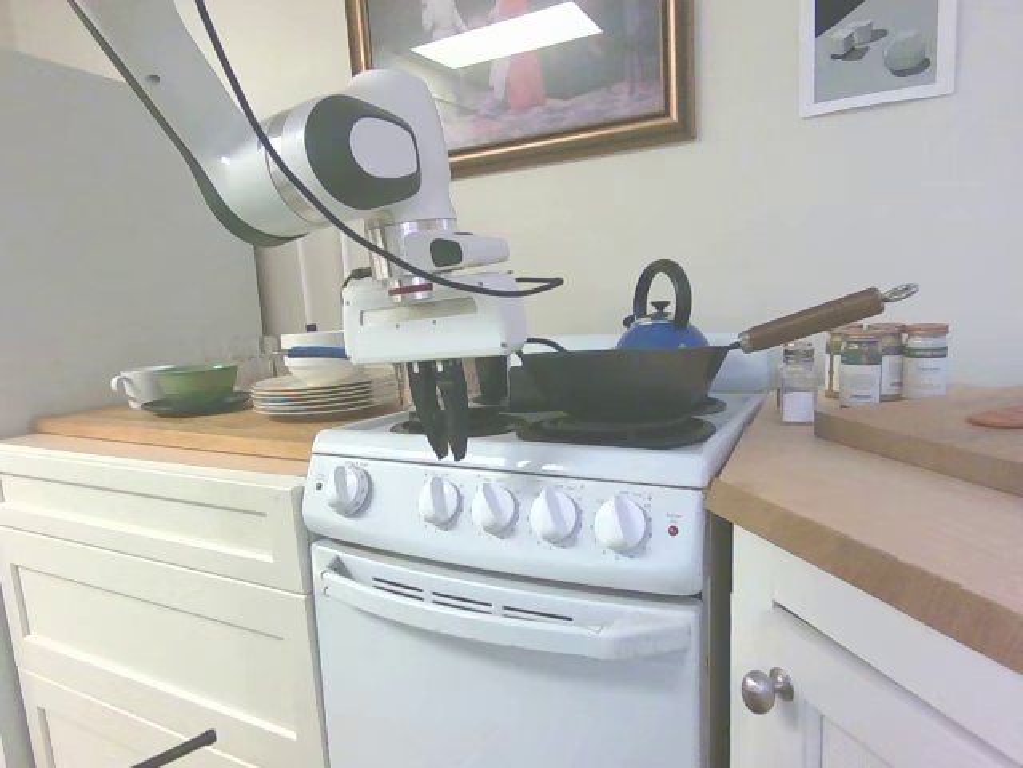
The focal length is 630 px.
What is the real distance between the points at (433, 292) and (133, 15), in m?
0.290
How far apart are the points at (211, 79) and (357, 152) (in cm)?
15.0
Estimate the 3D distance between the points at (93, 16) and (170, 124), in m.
0.080
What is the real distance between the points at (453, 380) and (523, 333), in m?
0.085
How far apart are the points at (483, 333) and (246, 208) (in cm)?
21.8
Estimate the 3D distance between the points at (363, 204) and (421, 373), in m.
0.178
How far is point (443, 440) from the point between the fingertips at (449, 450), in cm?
1.1
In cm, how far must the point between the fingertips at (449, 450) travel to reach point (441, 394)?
6.1
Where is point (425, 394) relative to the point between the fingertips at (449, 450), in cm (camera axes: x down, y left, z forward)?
-5.5, 2.2, -1.4
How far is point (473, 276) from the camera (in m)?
0.537
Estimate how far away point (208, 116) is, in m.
0.506
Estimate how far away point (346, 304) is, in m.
0.633
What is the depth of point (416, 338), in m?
0.594
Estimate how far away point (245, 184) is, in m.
0.502
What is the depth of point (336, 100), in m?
0.469
